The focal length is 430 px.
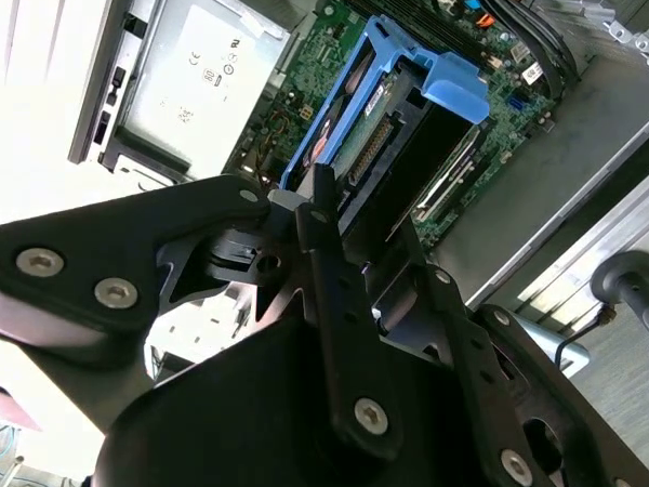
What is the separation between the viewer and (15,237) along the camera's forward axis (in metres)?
0.069

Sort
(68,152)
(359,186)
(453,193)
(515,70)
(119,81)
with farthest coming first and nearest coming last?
1. (453,193)
2. (515,70)
3. (68,152)
4. (119,81)
5. (359,186)

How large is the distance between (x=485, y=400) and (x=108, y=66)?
296mm

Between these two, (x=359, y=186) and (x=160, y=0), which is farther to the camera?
(x=160, y=0)

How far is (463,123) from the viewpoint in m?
0.122

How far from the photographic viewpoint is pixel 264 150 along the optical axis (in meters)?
0.454

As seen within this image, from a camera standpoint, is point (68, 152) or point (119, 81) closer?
point (119, 81)

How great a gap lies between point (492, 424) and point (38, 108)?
54.9cm

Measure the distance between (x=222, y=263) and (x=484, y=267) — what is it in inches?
13.10

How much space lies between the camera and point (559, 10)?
0.328m

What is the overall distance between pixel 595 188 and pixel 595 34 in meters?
0.124

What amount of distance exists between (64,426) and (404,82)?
11.8cm

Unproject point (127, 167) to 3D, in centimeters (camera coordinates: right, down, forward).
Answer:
(-14.4, -5.6, 31.0)

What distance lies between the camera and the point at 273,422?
65mm

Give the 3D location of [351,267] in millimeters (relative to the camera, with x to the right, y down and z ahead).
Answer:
(6, 6, 99)

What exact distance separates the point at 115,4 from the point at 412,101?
22.2cm

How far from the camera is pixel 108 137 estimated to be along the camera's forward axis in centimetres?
30.2

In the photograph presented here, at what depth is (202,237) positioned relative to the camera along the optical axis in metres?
0.096

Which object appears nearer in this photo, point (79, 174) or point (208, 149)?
point (208, 149)

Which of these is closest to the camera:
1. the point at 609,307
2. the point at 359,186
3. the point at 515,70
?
the point at 359,186

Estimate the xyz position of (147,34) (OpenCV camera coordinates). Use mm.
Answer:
(-112, -133, 268)

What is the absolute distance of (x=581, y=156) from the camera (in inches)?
14.02

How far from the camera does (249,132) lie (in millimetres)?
447
